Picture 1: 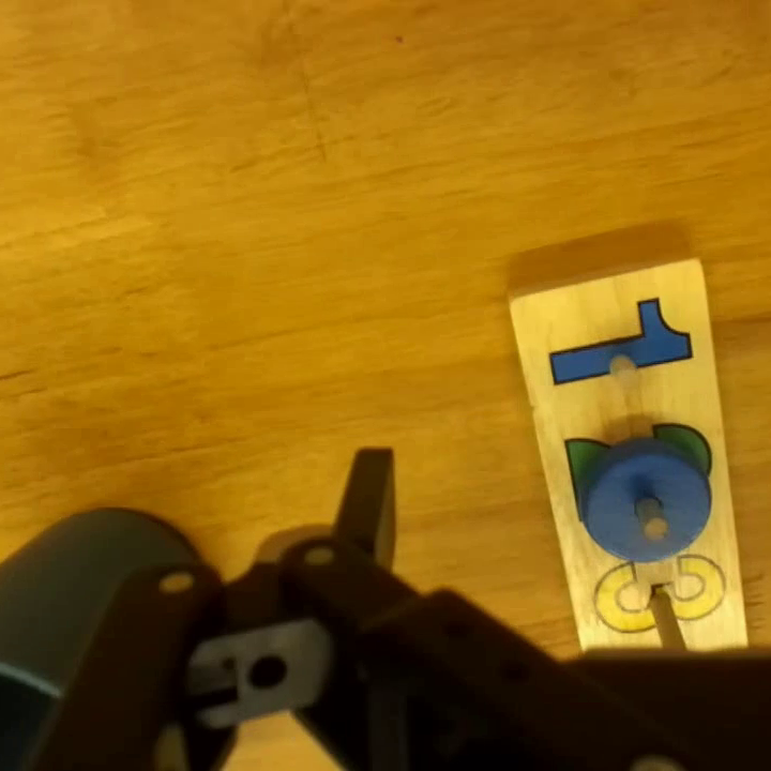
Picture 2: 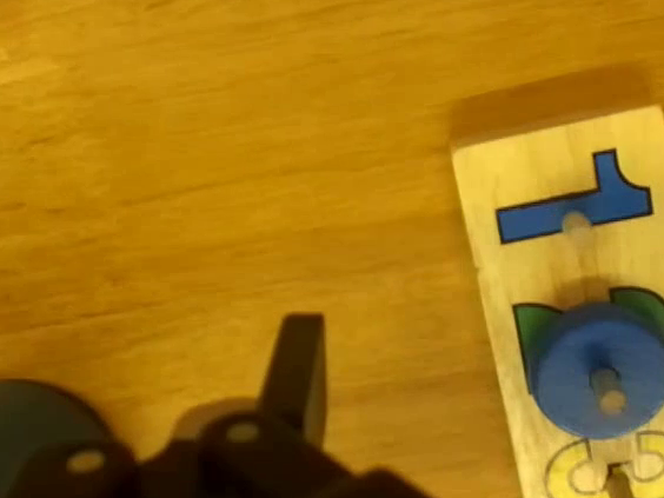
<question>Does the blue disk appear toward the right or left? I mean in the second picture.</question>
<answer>right</answer>
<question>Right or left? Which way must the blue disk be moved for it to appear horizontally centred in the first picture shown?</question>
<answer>left</answer>
